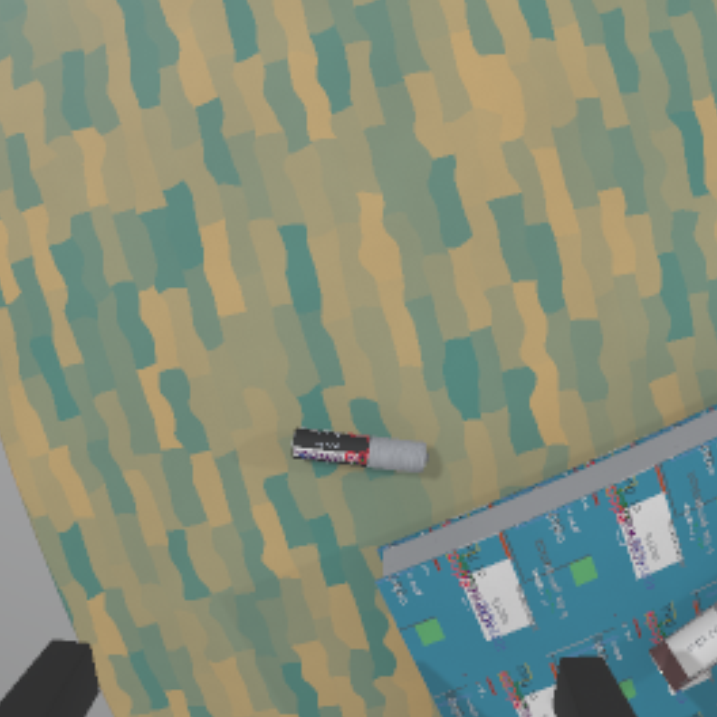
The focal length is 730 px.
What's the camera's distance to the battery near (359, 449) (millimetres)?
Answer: ~238 millimeters
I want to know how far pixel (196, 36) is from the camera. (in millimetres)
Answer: ~227 millimeters
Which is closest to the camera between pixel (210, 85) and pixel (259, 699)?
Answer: pixel (210, 85)
